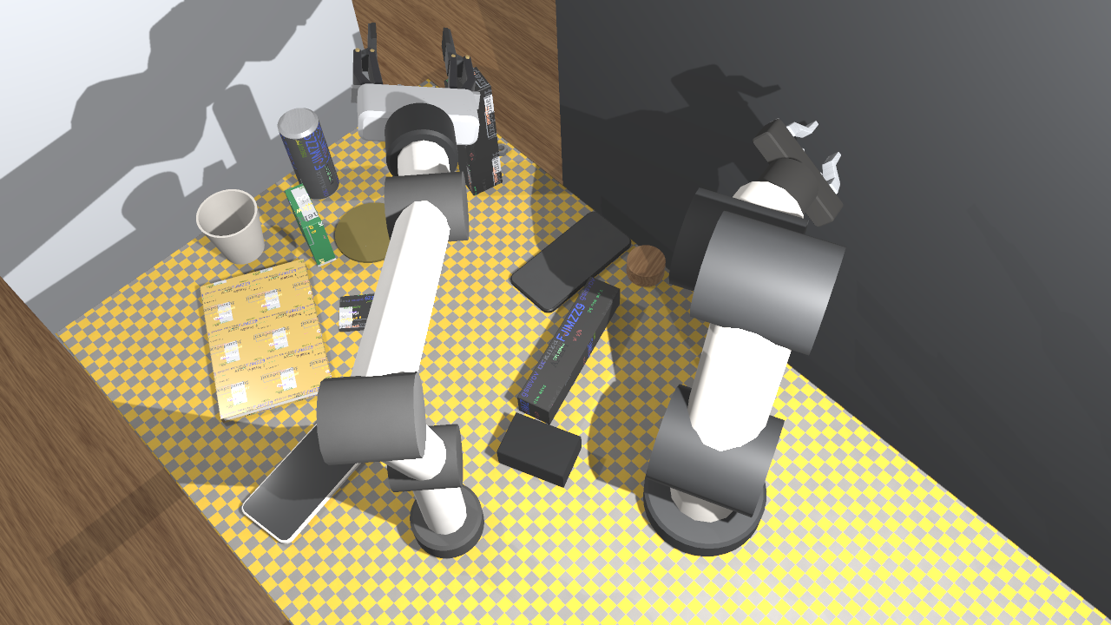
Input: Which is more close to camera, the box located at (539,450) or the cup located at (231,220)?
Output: box
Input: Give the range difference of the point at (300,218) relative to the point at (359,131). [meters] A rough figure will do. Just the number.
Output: 0.3
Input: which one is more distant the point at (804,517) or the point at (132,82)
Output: point at (132,82)
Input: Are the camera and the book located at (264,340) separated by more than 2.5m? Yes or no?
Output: no
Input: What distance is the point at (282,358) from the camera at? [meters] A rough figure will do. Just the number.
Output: 1.3
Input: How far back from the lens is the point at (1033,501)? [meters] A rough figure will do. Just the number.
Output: 1.5
